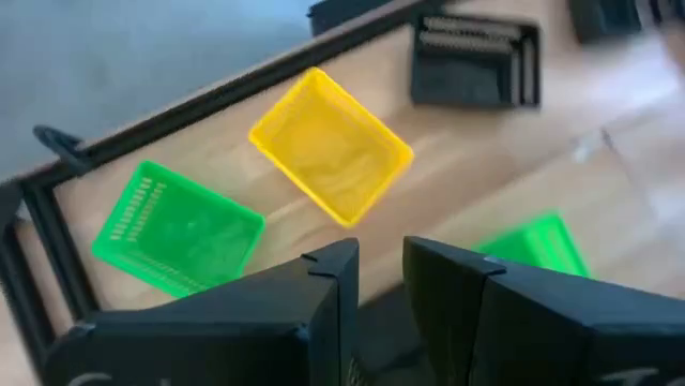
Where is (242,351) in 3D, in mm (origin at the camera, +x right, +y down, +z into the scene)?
(-11, 16, 36)

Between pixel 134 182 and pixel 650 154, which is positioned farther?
pixel 650 154

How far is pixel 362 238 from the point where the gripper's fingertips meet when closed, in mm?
336

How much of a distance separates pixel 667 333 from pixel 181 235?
0.447 meters

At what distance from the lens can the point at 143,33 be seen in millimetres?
1322

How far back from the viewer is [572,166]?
1.429ft

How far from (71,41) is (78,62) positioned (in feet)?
0.297

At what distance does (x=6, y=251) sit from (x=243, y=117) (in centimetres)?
30.4

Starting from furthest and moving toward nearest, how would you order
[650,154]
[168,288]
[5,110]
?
[5,110] → [650,154] → [168,288]

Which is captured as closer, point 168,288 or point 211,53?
point 168,288

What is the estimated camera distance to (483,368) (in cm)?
6.0

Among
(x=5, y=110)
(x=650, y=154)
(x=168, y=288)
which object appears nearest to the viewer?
(x=168, y=288)

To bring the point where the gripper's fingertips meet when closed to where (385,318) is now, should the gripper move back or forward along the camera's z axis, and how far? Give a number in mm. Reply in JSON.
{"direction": "forward", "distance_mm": 284}

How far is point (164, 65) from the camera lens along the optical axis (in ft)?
4.300

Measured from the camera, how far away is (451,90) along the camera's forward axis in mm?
477

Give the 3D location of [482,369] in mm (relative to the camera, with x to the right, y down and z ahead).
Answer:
(24, 31, 61)

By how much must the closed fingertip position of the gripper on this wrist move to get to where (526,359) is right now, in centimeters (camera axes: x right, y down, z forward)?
(1.6, 0.4, -6.1)

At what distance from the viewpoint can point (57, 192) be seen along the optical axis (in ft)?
1.347

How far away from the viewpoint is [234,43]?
1.356 meters

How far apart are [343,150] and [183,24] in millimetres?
1253

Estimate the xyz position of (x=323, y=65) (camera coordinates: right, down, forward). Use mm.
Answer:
(-30, -176, 471)

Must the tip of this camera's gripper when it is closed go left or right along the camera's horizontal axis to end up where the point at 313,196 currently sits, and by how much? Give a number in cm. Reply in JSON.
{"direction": "left", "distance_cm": 4.7}

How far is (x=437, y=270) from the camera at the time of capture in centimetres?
8.1

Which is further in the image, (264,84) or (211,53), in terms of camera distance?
(211,53)

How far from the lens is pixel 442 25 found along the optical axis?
457mm

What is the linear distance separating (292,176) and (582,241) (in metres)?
0.364

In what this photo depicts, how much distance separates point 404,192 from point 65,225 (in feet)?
1.356
